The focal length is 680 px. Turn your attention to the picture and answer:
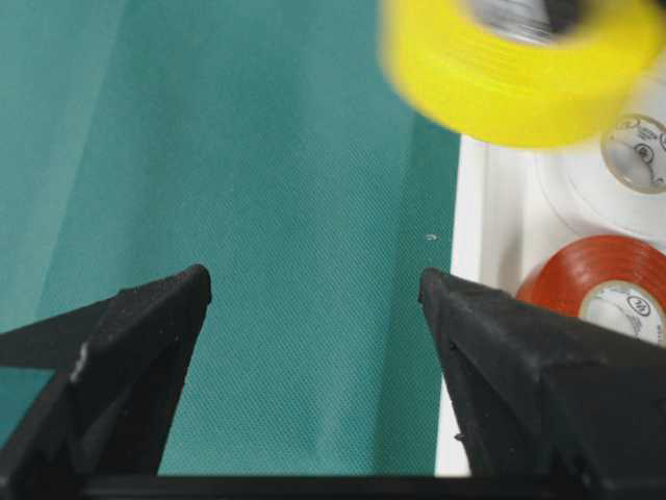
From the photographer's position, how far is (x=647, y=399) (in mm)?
81

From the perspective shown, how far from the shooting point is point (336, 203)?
0.279m

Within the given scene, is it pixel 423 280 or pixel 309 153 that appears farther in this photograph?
pixel 309 153

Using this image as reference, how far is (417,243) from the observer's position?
0.278 metres

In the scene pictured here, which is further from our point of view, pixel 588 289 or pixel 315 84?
pixel 315 84

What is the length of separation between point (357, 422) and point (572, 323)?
0.508 feet

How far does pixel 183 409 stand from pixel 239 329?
3.6 cm

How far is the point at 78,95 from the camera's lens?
278 mm

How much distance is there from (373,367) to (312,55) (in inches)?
5.49

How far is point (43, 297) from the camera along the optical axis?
0.251 metres

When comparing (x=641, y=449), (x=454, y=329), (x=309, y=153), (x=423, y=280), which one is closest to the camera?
(x=641, y=449)

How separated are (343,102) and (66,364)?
0.735 feet

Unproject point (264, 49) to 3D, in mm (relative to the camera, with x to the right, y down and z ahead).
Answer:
(-28, -93, 297)

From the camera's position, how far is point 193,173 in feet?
0.901

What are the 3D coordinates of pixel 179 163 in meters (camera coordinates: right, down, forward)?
(-0.061, -0.040, 0.275)

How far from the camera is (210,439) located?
245 millimetres

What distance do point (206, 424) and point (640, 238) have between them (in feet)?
0.605

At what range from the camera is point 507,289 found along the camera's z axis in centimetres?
27.6

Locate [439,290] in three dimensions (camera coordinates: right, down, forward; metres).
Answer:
(0.023, 0.006, 0.140)

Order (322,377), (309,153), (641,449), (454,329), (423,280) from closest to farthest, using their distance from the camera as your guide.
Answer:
(641,449) → (454,329) → (423,280) → (322,377) → (309,153)

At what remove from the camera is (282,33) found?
301 millimetres

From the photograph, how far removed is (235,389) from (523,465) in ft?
0.495
